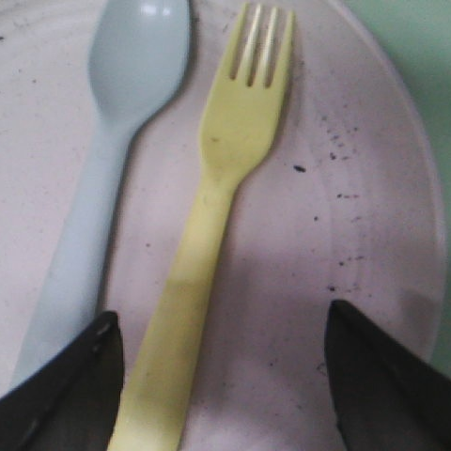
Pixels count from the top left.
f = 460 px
[INFO] left or right the pale blue utensil: Left
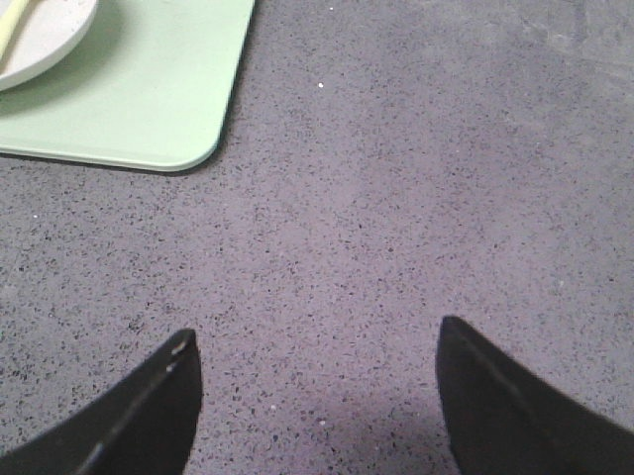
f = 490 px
[INFO] left or right the plate at (52, 27): Left
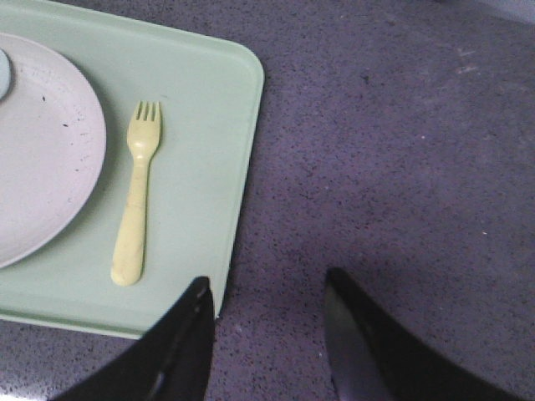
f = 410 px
[INFO] left or right the plate at (53, 127): Left
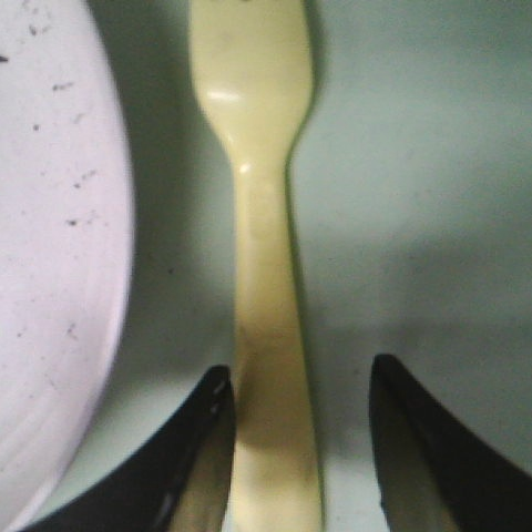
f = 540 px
[INFO] left or right the plate at (40, 202): Left
